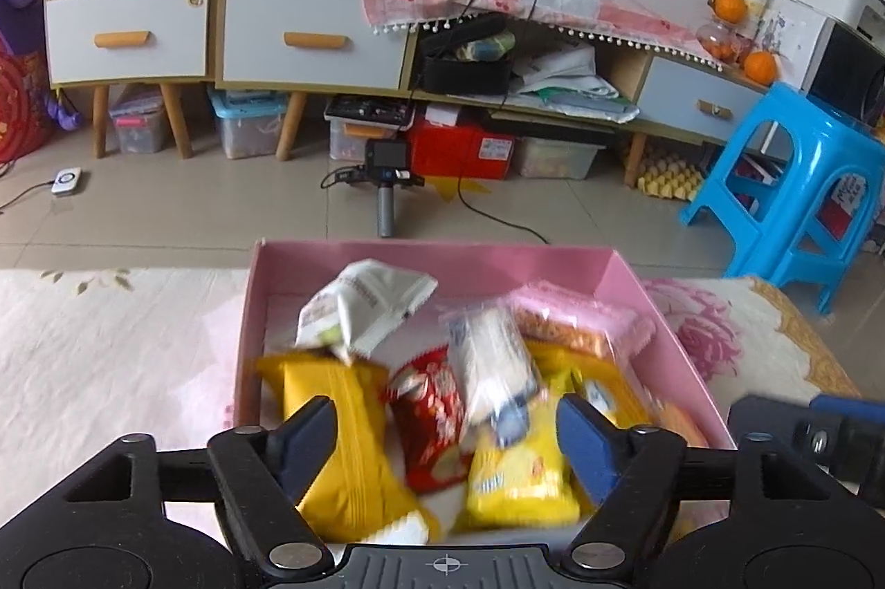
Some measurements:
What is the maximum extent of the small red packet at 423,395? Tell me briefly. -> About 6.5 centimeters, I think.
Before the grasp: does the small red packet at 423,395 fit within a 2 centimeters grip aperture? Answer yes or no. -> no
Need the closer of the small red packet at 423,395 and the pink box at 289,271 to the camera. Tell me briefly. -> Pretty sure it's the small red packet.
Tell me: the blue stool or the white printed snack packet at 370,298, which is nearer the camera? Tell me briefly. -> I'd say the white printed snack packet.
